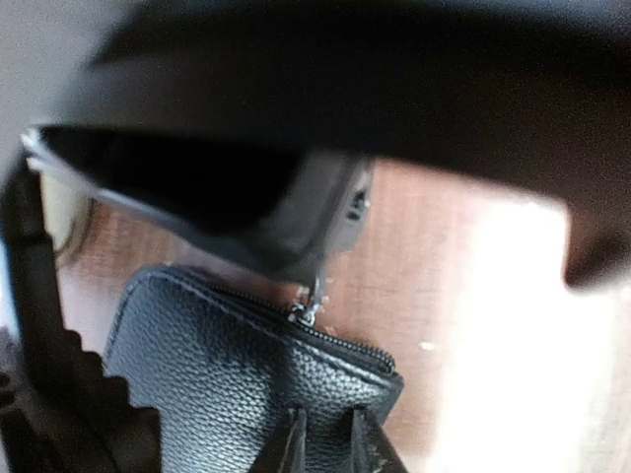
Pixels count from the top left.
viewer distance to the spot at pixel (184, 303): 123 mm.
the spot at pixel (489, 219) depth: 108 mm.
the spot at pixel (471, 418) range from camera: 102 mm.
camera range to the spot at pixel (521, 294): 103 mm.
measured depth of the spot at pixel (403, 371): 110 mm.
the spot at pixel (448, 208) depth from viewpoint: 112 mm.
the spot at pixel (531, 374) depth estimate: 99 mm.
